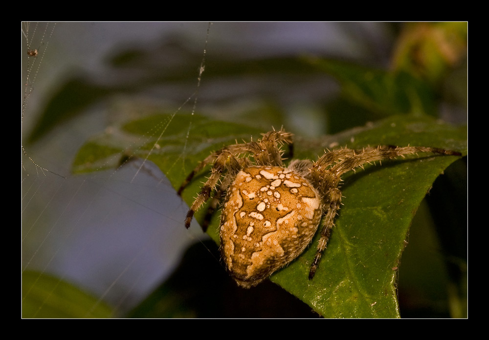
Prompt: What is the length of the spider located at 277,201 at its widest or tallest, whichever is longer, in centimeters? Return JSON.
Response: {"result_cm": 2.9}

